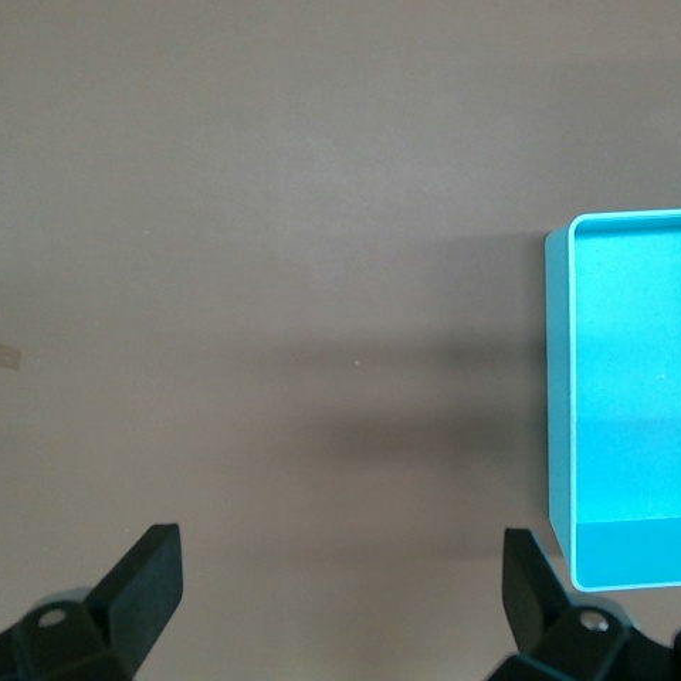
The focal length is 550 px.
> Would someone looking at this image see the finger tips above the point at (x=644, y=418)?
no
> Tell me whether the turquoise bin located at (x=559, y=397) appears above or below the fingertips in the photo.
above
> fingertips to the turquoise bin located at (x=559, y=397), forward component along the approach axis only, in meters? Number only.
0.328
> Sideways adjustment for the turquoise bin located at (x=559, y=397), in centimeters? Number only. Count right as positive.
17.3
